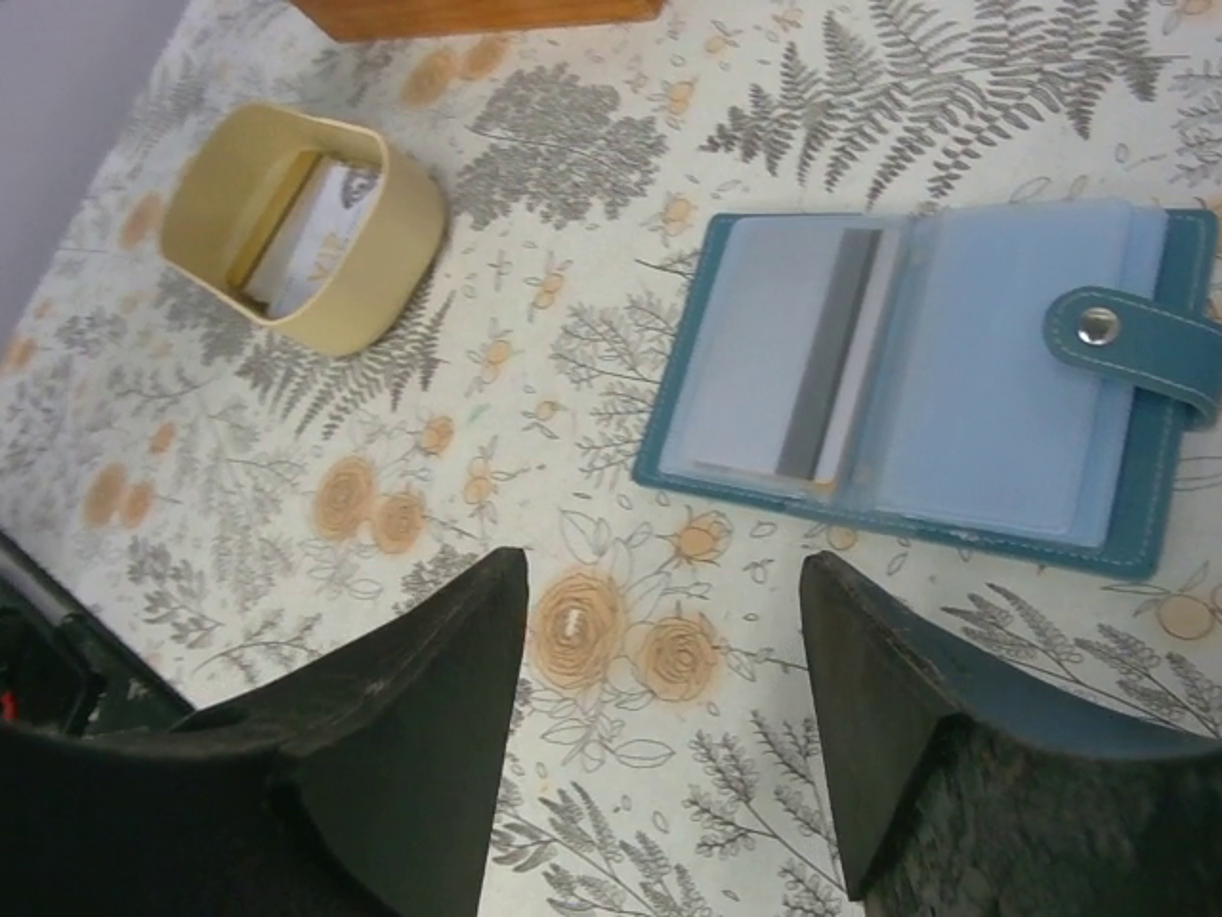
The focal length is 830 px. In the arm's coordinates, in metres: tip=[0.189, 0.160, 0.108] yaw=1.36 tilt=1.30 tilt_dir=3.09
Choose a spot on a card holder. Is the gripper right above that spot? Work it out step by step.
Card holder: pixel (948, 371)
Spot straight below the gripper: (853, 652)
Gap right in the picture ≈ 0.037 m
Gap up in the picture ≈ 0.073 m
Picture right, in the arm's axes = (cos(yaw), sin(yaw)) = (cos(1.36), sin(1.36)) = (0.209, 0.978)
Picture up, in the arm's axes = (-sin(yaw), cos(yaw)) = (-0.978, 0.209)
Move = gap right × picture right + gap up × picture up = 0.037 × (0.209, 0.978) + 0.073 × (-0.978, 0.209) = (-0.064, 0.051) m
Target = tip + move = (0.189, 0.160) + (-0.064, 0.051) = (0.125, 0.211) m
Length of the move = √((-0.064)² + 0.051²) = 0.082 m
Lined up (within 0.02 m)? 0.082 ≥ 0.02, so no
